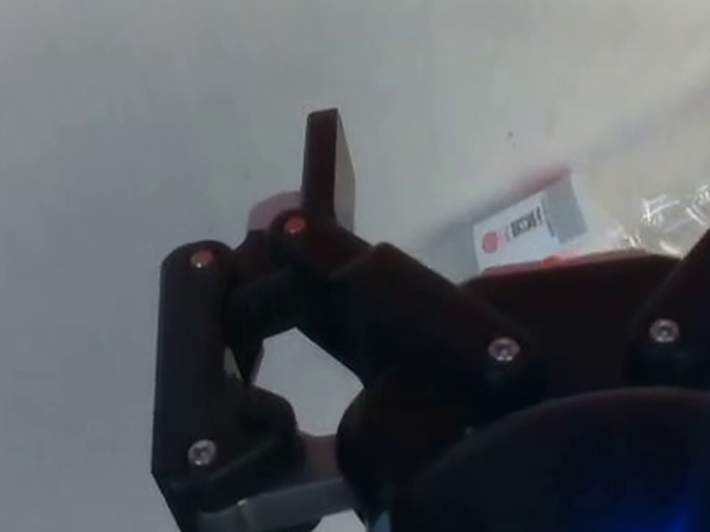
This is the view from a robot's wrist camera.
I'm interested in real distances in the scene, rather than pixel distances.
The estimated distance from the point at (x=249, y=96) to the point at (x=623, y=64) is 5.9 inches.
Out of the point at (x=149, y=43) and the point at (x=109, y=444), the one further from the camera is the point at (x=109, y=444).
The point at (x=75, y=245) sits 18.5 inches from the camera.
